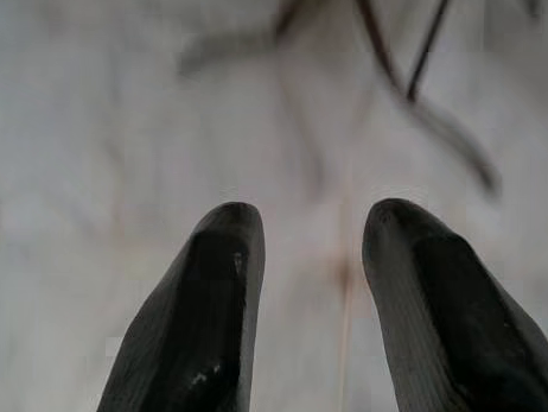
> Between the surface at <338, 261> and the surface at <543, 45>, what's closest to the camera?
surface at <338, 261>
> What's the depth to the surface at <303, 247>? In millimeters, please. Just the number.
813
> How far is the surface at <520, 101> from me, looking through this camera? In millimeters, please. Just the number.
919
> Would you say the surface at <56, 259> lies more than 430 mm from where the camera is?
yes
> Measure the straight-line distance from the surface at <520, 101> to the surface at <169, 97>. In millimeters, please. Just the number.
688
> So how far is the surface at <303, 247> from the surface at <56, 259>? In millimeters, please. Just the number.
428
> Could you estimate how far the surface at <308, 230> is from the camera? In millimeters, please. Just the number.
825
